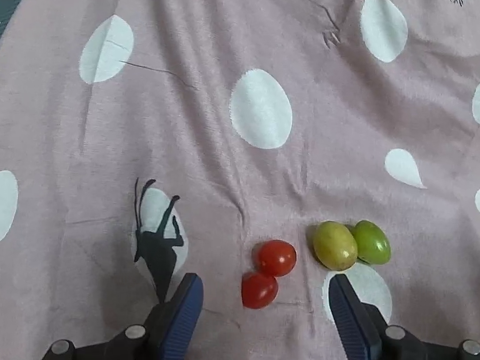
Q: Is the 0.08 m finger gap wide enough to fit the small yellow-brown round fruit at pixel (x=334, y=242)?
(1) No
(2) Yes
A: (2)
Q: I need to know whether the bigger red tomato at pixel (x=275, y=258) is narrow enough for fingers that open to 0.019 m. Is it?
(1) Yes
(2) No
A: (2)
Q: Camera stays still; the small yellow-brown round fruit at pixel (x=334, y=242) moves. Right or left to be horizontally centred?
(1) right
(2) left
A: (2)
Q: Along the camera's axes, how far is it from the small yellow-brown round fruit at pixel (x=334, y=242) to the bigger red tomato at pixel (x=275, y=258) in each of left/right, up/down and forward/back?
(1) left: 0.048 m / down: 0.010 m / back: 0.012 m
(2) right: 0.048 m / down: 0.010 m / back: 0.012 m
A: (1)
